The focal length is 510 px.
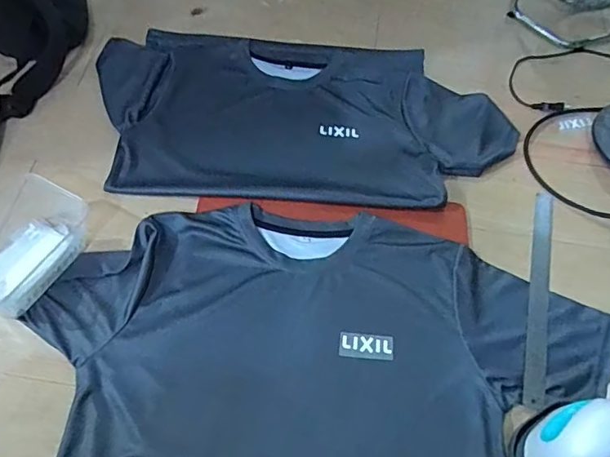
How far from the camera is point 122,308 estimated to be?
0.631 m

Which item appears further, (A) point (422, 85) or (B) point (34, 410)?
(A) point (422, 85)

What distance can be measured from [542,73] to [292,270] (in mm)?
588

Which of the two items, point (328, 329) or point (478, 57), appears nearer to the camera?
point (328, 329)

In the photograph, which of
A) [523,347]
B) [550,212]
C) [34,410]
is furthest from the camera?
[550,212]

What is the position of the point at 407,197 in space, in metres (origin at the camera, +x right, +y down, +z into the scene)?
(0.145, -0.045, 0.727)

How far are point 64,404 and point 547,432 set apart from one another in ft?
1.735

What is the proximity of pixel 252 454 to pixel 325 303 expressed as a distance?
0.197 metres

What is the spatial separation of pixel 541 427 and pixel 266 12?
796mm

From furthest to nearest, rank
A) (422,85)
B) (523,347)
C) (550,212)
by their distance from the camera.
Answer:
(422,85) > (550,212) > (523,347)

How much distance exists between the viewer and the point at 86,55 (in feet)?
2.806

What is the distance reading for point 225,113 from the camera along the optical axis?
82.0 cm

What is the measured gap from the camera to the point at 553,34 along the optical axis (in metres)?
0.973

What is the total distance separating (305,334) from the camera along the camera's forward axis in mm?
633

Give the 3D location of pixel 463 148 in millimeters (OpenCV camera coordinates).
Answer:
(244, -123, 793)

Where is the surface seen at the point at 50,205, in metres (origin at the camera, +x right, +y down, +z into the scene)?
(-0.352, -0.032, 0.699)

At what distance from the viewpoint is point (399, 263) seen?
0.684m

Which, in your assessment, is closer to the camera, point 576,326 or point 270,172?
point 576,326

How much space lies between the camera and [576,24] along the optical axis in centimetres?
95.3

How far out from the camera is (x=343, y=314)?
2.131ft

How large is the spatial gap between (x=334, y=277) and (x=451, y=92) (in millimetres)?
406

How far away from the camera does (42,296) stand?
0.636 meters

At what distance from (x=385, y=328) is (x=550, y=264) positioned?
0.268 meters
